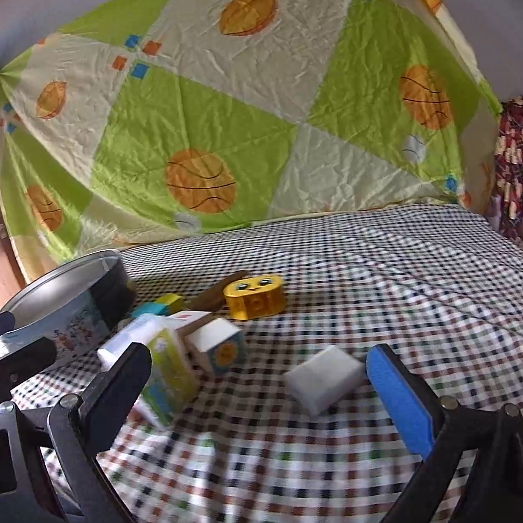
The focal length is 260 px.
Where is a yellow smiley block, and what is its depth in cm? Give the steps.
Pixel: (256, 296)
Edges: (226, 302), (283, 291)
Apparent size = √((283 − 226)² + (302 − 291)²) = 58 px
Physical size ≈ 6.2 cm
Depth = focal length × physical size ÷ apparent size = 260 × 6.2 ÷ 58 = 27.8 cm
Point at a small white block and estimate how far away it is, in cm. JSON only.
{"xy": [318, 382], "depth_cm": 16.2}
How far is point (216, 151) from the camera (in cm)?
50.9
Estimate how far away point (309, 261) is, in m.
0.375
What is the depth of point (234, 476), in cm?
12.3
